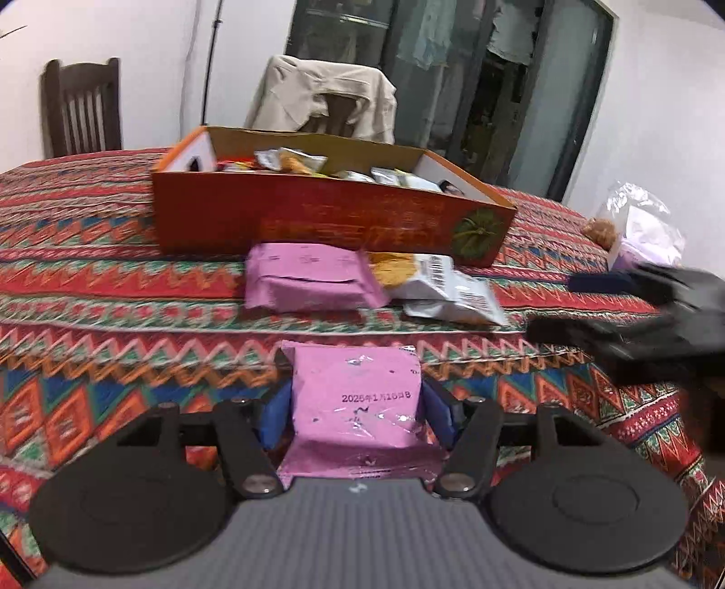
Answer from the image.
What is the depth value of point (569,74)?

68.9 inches.

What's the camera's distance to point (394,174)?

18.1 inches.

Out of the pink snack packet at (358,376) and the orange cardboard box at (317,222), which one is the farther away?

The orange cardboard box.

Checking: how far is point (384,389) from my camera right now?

5.3 inches.

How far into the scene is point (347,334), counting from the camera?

8.3 inches.

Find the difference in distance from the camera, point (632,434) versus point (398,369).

1.2 inches.

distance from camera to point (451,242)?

11.9 inches.

